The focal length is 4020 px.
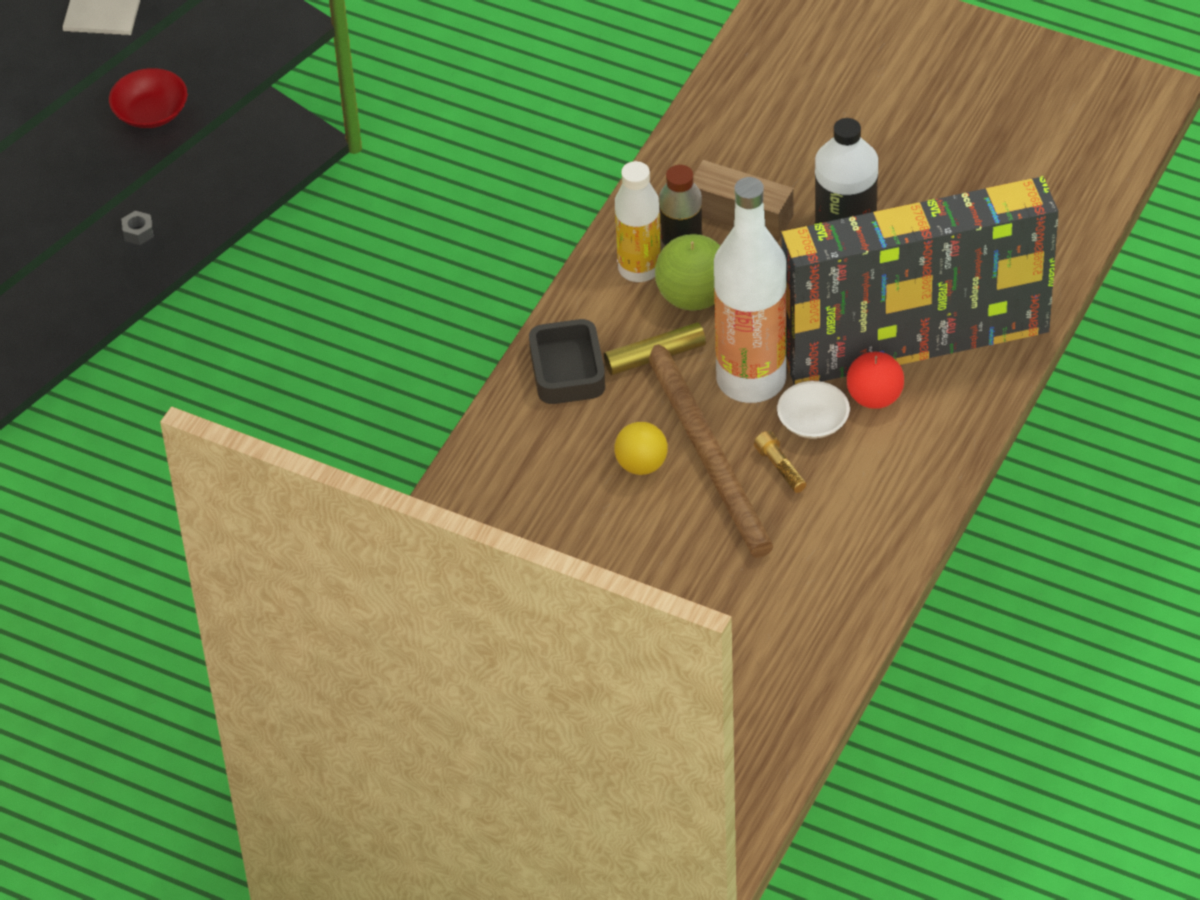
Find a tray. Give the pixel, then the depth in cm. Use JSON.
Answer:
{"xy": [567, 361], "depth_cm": 440.7}

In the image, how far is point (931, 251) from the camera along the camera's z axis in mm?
4258

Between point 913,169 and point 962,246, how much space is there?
327mm

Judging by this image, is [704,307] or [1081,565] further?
[1081,565]

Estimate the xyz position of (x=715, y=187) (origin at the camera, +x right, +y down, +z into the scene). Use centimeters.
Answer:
(12.9, -29.4, 450.5)

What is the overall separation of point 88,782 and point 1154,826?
4.165ft

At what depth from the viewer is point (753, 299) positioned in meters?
4.23

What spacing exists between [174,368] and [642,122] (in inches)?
29.25

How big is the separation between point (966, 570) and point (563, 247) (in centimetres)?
74.8

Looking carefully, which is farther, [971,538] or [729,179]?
[971,538]

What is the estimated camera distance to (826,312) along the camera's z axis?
4.29 metres

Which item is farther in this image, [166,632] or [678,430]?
[166,632]

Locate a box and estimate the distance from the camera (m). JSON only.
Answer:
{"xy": [920, 279], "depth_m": 4.289}

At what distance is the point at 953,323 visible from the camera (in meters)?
4.36

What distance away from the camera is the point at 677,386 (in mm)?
4349

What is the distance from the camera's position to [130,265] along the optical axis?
209.69 inches

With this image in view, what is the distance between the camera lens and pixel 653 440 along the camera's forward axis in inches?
168.07

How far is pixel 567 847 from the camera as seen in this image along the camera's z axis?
3.90 metres

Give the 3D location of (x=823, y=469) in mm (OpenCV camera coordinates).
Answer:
(239, 21, 4302)
